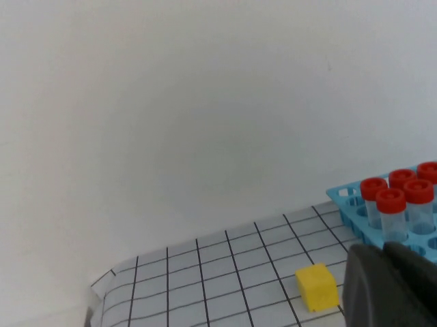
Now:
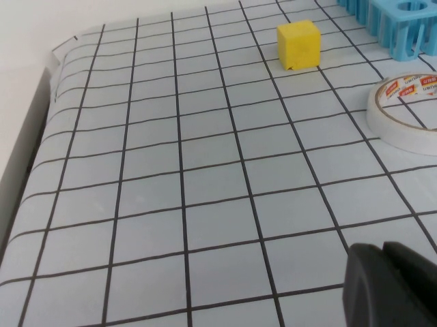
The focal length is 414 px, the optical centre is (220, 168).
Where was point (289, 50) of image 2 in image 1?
[310, 296]
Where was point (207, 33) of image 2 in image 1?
[231, 264]
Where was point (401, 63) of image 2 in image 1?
hidden
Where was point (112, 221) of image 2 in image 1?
out of view
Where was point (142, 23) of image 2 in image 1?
[171, 254]
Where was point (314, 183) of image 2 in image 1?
out of view
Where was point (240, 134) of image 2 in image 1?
out of view
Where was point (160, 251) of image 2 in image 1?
out of view
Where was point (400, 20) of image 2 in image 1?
hidden
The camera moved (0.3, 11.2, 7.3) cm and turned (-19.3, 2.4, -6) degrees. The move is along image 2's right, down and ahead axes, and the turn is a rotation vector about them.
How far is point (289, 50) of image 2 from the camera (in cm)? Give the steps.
In image 1: (310, 296)
Lens distortion: small
With the camera's turn undone = (310, 296) rotated by (19.3, -2.4, 6) degrees = (282, 160)
Parallax in y = 160 - 50 = 110 px
Pixels from centre = 160 - 168 = -8 px
Depth = (focal length * move down - pixels from centre * move ahead) / parallax = (414 * 11.2 - (-8) * 7.3) / 110 = (4636.8 - (-58.4)) / 110 = 4695.2 / 110 = 42.7 cm
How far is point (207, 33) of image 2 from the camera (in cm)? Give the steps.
In image 1: (231, 264)
Lens distortion: small
With the camera's turn undone = (231, 264) rotated by (19.3, -2.4, 6) degrees = (211, 123)
Parallax in y = 123 - 33 = 90 px
Pixels from centre = 123 - 168 = -45 px
Depth = (focal length * move down - pixels from centre * move ahead) / parallax = (414 * 11.2 - (-45) * 7.3) / 90 = (4636.8 - (-328.5)) / 90 = 4965.3 / 90 = 55.2 cm
